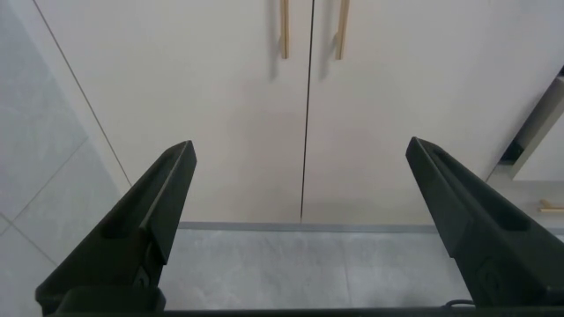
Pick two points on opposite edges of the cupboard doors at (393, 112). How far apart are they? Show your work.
Actual size ~ 41.3 cm
Endpoints: (308, 112), (530, 112)
Apparent size = 530 - 308 = 222 px
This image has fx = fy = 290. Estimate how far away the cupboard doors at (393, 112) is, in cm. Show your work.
Depth = focal length * actual size / apparent size = 290 * 41.3 / 222 = 54.0 cm
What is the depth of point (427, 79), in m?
0.49
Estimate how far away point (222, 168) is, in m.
0.63
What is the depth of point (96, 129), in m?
0.56
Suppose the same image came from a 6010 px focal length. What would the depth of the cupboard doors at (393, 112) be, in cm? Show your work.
Depth = focal length * actual size / apparent size = 6010 * 41.3 / 222 = 1118.1 cm
